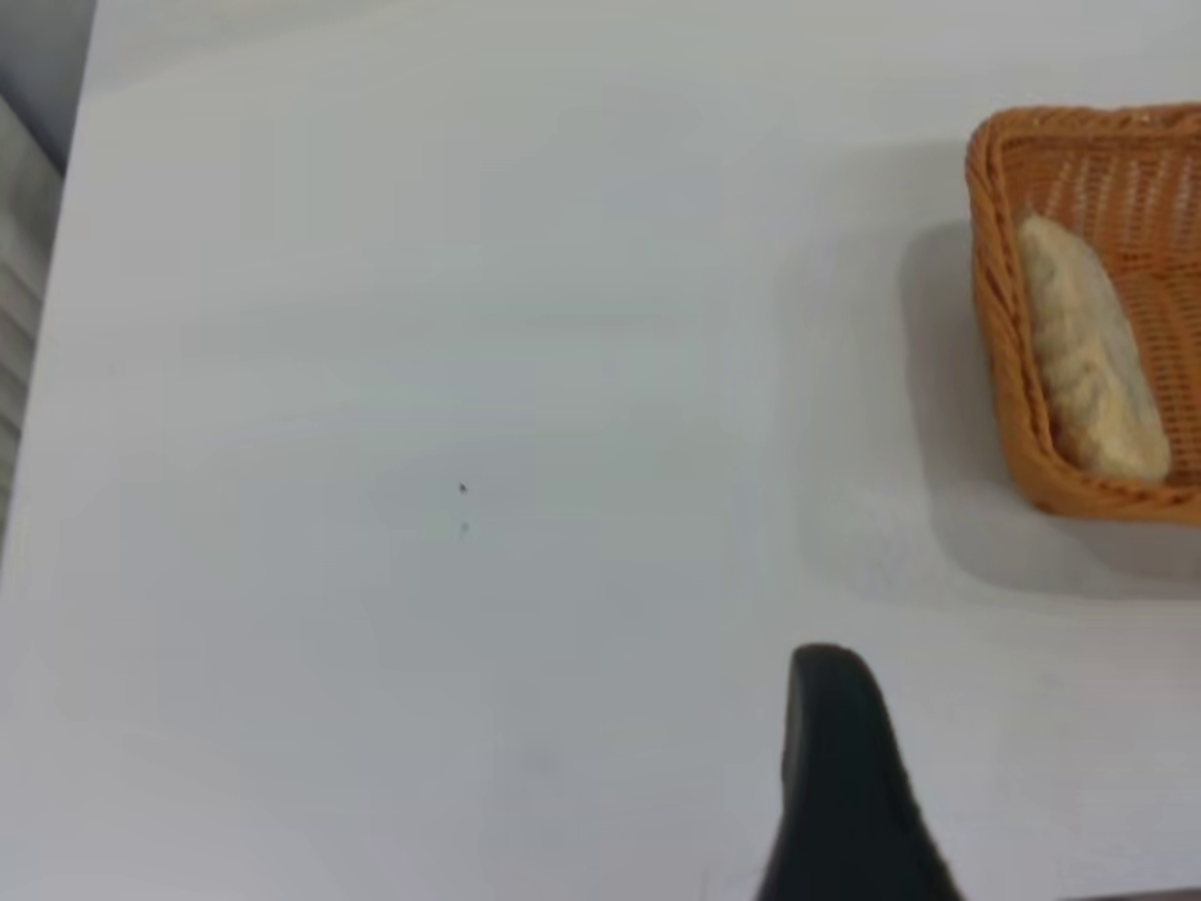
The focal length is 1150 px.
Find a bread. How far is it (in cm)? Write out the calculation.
Location: (1089, 357)
Opposite edges: (1035, 366), (1134, 334)
Size in pixels = √((1134 − 1035)² + (366 − 334)²) = 104 px
True size ≈ 4.5 cm
Depth = focal length × true size ÷ size in pixels = 1150 × 4.5 ÷ 104 = 49.8 cm
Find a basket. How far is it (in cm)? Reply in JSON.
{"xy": [1001, 383], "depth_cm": 48.7}
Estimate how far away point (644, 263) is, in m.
0.60
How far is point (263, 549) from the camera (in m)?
0.53
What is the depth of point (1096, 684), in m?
0.49
